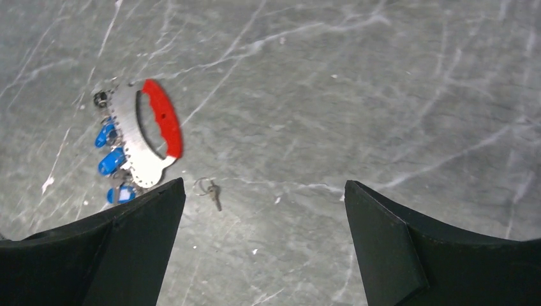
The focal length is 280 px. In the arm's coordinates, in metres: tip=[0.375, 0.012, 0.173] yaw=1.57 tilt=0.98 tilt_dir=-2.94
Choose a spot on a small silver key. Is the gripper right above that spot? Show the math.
Small silver key: pixel (213, 189)
Going straight down, the gripper lands at: (314, 179)
Offset right in the picture ≈ -0.125 m
Offset up in the picture ≈ -0.013 m
Picture right, in the arm's axes = (cos(yaw), sin(yaw)) = (cos(1.57), sin(1.57)) = (0.001, 1.000)
Picture up, in the arm's axes = (-sin(yaw), cos(yaw)) = (-1.000, 0.001)
Move = offset right × picture right + offset up × picture up = -0.125 × (0.001, 1.000) + (-0.013) × (-1.000, 0.001) = (0.013, -0.125) m
New position = tip + move = (0.375, 0.012) + (0.013, -0.125) = (0.388, -0.113) m
Length of the move = √(0.013² + (-0.125)²) = 0.126 m
Lined up (within 0.02 m)? 0.126 ≥ 0.02, so no
